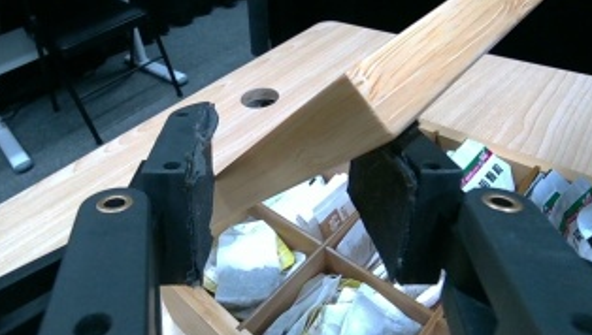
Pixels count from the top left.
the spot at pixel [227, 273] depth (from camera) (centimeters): 24.9
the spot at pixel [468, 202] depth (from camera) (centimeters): 7.7
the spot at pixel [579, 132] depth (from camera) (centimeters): 43.1
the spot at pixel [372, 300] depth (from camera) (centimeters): 22.4
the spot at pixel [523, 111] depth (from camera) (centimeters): 46.2
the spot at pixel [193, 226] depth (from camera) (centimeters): 8.3
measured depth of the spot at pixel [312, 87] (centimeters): 53.5
